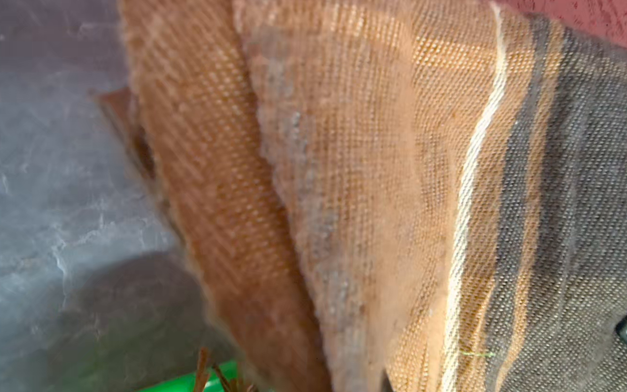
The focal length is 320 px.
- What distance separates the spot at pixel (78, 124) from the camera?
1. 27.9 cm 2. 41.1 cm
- 1
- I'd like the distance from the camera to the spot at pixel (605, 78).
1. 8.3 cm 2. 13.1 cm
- 2
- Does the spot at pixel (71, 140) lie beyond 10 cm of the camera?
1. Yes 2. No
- 1
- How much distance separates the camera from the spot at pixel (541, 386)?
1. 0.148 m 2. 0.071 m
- 1
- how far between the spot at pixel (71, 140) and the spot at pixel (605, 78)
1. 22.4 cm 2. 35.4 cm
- 2
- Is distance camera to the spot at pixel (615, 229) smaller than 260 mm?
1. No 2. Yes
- 2
